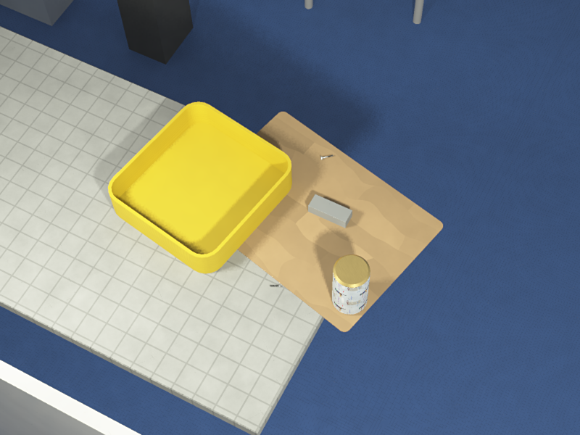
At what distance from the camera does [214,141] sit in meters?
2.040

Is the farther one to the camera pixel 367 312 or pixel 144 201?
pixel 367 312

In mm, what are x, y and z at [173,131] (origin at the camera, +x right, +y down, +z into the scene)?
(-236, -174, 2014)

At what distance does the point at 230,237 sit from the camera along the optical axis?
1.855 m

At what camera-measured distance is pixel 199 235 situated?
75.98 inches

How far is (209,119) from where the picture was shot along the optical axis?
204.4cm

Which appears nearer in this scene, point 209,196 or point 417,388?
point 209,196

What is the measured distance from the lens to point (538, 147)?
3151mm

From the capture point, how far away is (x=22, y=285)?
1.888 m

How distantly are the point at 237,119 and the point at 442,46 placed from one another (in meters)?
0.749

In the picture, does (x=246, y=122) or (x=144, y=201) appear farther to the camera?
(x=246, y=122)

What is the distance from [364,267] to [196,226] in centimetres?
37.1

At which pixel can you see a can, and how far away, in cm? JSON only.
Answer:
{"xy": [350, 284], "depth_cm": 173.8}

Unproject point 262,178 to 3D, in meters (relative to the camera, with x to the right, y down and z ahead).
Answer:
(-0.055, -0.078, 1.992)

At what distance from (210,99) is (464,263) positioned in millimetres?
993

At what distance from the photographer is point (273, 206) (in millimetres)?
1953

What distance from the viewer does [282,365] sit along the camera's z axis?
1796 mm

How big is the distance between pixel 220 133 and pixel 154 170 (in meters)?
0.160
